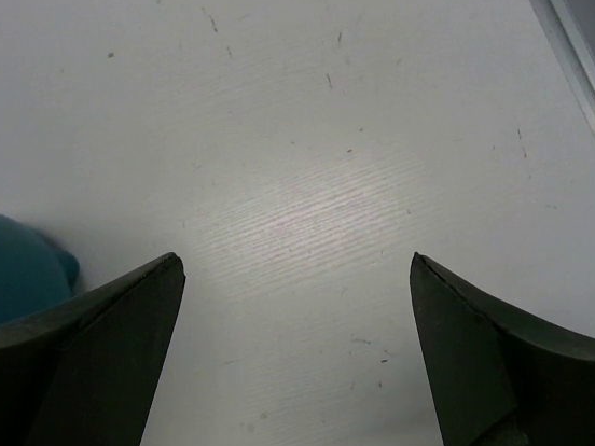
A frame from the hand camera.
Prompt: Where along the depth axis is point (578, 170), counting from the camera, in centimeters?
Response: 32.8 cm from the camera.

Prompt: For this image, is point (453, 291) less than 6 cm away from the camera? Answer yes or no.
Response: No.

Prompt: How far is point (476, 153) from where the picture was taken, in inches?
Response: About 13.6 in.

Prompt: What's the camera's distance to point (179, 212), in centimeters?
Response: Point (179, 212) sits about 39.3 cm away.

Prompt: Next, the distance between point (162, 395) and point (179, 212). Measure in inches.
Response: ~6.4 in

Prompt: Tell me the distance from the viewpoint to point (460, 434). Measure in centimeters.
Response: That's 9.8 cm.

